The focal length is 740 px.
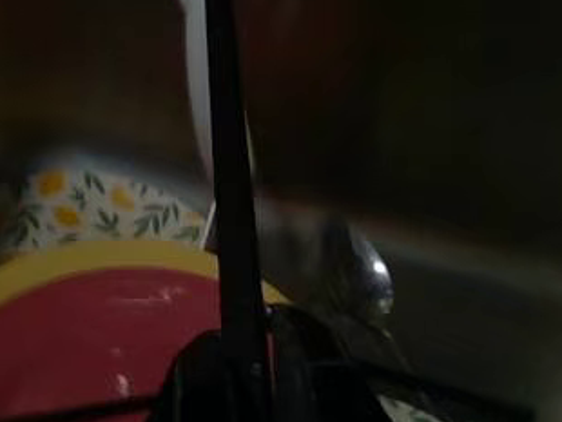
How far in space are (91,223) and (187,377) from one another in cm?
32.9

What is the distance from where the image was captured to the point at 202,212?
0.420 meters

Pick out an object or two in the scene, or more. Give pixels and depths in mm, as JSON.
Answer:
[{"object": "spoon", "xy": [356, 274], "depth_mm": 417}, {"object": "thin black stick", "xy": [220, 78], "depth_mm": 144}]

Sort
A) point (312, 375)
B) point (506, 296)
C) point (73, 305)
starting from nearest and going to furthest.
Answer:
point (312, 375)
point (73, 305)
point (506, 296)

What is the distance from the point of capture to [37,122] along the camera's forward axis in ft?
1.267

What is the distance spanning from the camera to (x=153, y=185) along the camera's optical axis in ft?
1.383

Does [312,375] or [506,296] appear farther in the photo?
[506,296]

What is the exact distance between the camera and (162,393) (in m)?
0.088

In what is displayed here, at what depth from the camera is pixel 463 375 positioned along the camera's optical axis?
15.36 inches

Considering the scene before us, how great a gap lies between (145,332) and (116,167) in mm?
122

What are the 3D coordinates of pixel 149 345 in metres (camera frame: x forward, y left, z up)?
(0.331, 0.061, -0.061)

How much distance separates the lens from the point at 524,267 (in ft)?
1.370

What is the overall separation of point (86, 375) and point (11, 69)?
16.2 cm

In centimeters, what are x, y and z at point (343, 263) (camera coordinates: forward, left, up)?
(42.2, -3.4, -2.9)

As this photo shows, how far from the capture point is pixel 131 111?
398mm

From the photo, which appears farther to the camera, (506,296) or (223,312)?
(506,296)

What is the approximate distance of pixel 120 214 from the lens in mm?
412

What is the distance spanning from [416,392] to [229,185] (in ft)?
0.894
